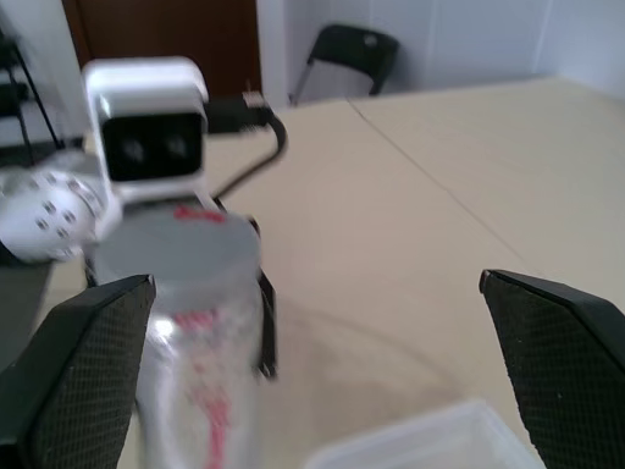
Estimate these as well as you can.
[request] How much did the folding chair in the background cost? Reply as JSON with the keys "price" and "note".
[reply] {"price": null, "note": "The chair's price can't be told from the photo."}
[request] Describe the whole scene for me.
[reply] Two black gripper fingers reach in from the left and right over a pale tabletop. On the left stands a lidded container with red markings, with a white device and a black cable by it, and part of a white tray or box shows at the bottom. A dark folding chair and a brown door are in the blurry background.
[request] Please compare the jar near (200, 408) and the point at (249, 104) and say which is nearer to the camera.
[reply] the jar near (200, 408)
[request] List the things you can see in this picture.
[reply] A clear container with a grey lid and red markings, a white device with a dark front, a black cable, a white tray or box, a table, a dark folding chair, a brown door and two black gripper fingers.
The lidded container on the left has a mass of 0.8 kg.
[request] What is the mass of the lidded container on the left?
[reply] 0.8 kg
